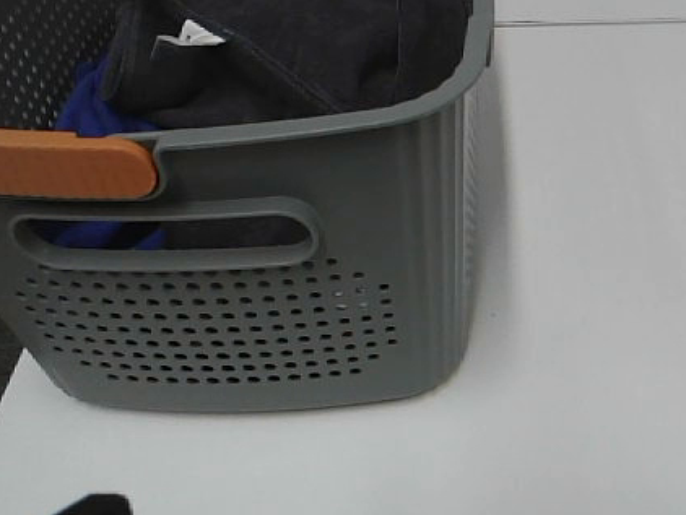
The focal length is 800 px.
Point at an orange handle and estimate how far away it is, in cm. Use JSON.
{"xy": [47, 160], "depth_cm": 28.7}
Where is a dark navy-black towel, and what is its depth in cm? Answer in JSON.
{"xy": [298, 57], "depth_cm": 44.0}
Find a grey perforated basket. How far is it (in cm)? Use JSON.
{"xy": [249, 293], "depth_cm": 35.5}
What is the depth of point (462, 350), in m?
0.453
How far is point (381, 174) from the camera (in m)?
0.309
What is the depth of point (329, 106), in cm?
41.6
